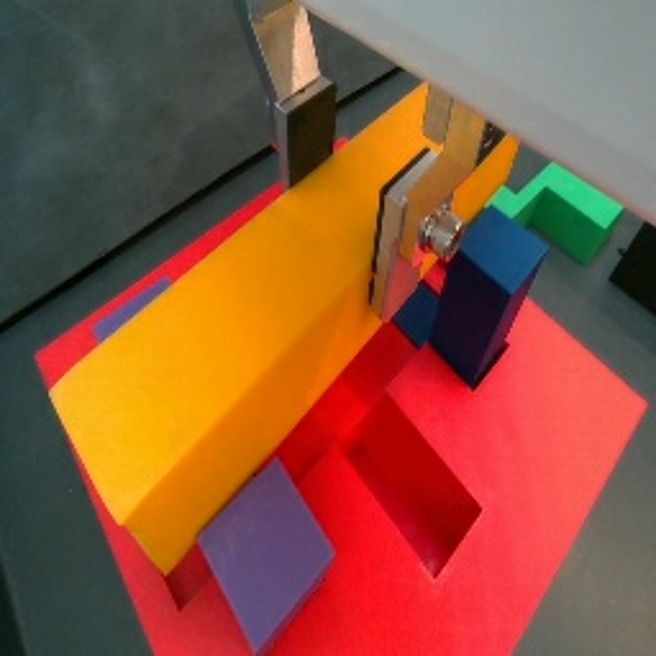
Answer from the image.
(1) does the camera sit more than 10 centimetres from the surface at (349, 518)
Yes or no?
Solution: Yes
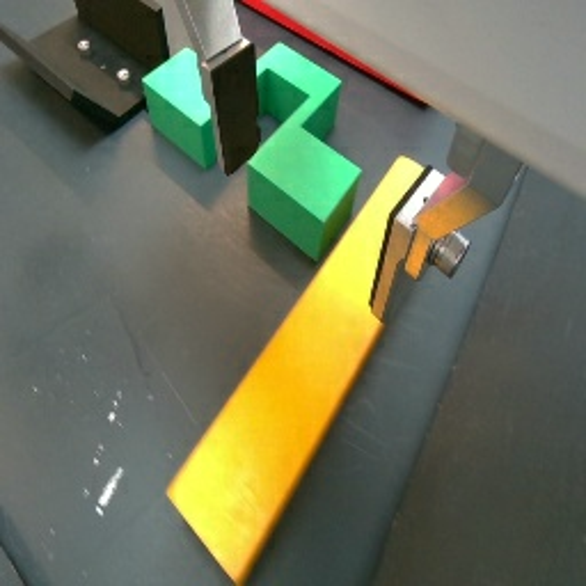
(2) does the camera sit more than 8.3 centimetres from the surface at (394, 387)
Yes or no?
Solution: Yes
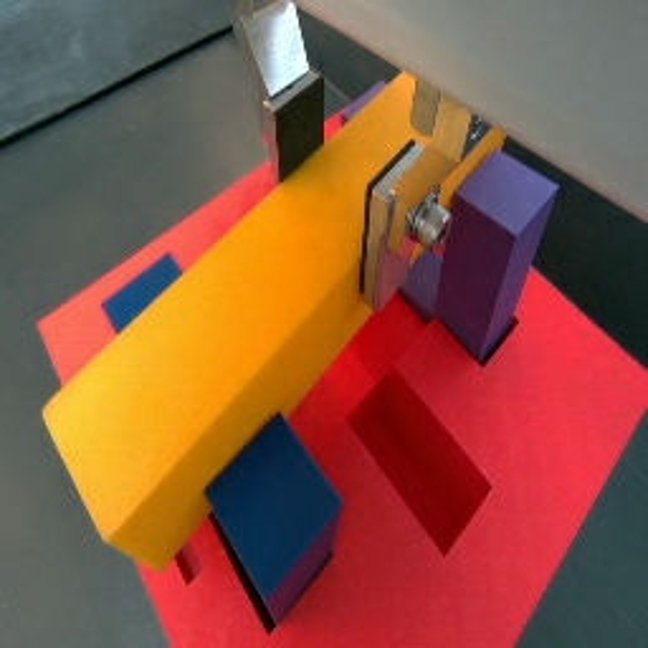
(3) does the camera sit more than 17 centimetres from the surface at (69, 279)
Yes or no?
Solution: Yes
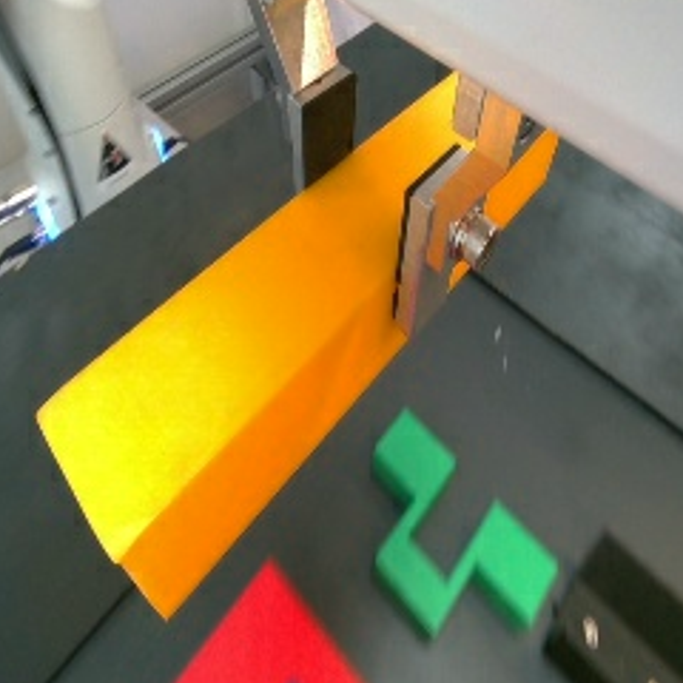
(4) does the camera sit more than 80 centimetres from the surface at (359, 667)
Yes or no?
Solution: No
